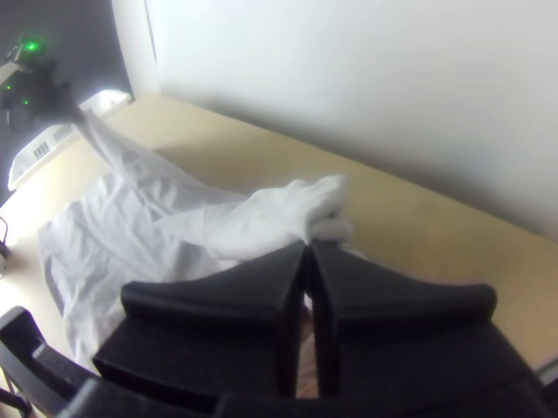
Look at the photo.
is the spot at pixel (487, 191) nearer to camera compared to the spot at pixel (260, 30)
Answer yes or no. Yes.
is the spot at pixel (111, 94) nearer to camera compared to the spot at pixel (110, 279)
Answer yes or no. No.
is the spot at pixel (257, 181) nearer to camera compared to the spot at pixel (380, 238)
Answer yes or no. No.
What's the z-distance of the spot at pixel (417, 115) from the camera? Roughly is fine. 51 cm.
